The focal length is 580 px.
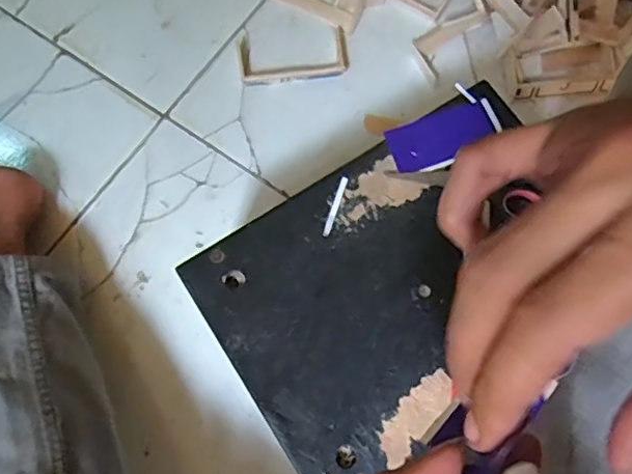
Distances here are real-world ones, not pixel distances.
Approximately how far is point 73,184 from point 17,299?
15.2 centimetres

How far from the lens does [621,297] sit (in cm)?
14.6

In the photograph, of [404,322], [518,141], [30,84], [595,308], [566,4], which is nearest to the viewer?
[595,308]

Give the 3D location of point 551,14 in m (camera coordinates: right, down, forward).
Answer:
(0.229, -0.216, 0.562)

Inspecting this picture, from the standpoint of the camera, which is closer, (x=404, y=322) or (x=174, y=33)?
(x=404, y=322)

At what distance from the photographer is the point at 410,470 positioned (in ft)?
0.565

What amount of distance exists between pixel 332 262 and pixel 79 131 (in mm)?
335

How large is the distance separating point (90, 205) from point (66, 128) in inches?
3.61

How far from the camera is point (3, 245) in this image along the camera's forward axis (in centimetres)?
50.3

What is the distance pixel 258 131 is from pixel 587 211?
18.10 inches

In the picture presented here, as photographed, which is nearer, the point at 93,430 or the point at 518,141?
the point at 518,141

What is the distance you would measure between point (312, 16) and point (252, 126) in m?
0.140

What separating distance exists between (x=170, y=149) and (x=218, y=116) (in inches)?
2.30

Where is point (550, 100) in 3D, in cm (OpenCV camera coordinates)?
(23.7, -13.8, 58.5)

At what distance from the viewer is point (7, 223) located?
51.8 centimetres

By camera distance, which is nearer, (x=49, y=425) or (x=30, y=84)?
(x=49, y=425)

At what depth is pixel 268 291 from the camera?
40.7cm

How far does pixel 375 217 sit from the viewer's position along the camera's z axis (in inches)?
16.54

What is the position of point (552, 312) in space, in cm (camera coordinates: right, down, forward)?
(6.2, 2.0, 15.1)

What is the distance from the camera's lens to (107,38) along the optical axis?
617mm

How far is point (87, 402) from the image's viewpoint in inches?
17.39

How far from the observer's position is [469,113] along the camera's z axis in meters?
0.443

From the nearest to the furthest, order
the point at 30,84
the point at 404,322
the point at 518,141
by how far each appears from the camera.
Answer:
the point at 518,141, the point at 404,322, the point at 30,84
